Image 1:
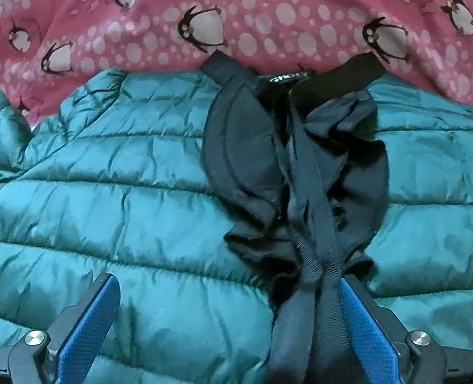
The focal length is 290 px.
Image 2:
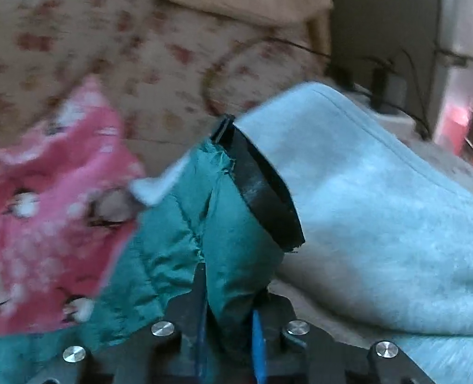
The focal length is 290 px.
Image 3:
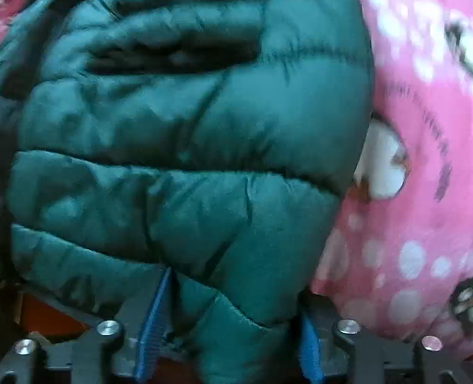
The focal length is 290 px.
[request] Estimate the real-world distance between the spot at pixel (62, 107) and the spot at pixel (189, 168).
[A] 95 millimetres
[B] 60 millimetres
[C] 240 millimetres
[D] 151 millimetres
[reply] A
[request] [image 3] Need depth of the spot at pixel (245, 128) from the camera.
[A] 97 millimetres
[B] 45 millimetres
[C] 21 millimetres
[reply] A
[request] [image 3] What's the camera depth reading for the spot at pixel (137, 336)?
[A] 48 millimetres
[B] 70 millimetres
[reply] B
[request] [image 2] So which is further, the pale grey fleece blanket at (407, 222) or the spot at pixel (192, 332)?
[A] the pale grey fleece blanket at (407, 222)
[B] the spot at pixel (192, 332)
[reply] A
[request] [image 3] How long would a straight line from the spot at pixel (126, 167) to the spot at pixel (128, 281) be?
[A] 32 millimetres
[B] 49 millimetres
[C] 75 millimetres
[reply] B
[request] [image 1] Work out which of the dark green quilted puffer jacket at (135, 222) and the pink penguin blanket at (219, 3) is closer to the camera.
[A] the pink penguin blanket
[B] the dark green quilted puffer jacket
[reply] B
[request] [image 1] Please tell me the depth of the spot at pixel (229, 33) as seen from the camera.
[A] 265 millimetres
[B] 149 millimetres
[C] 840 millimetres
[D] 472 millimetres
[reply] A
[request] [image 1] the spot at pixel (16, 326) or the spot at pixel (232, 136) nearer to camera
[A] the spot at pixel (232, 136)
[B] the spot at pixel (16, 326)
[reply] B
